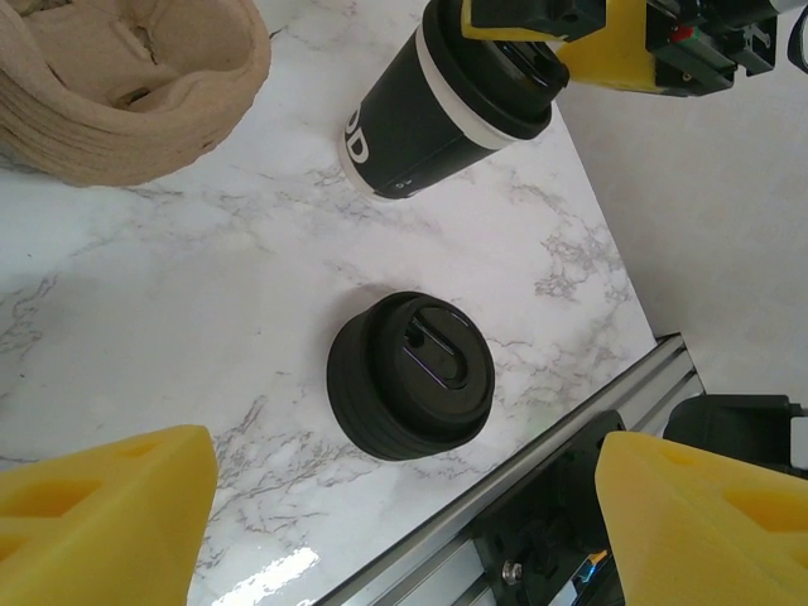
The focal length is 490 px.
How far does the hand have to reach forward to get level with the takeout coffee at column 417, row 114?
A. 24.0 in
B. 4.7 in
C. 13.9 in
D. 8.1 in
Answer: D.
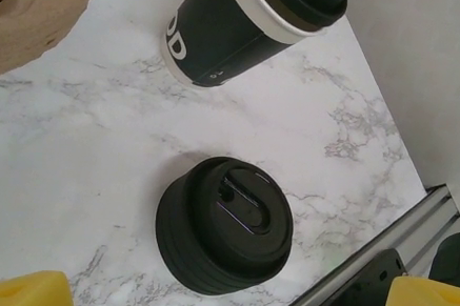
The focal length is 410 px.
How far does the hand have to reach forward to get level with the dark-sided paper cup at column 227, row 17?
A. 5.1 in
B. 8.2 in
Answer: B.
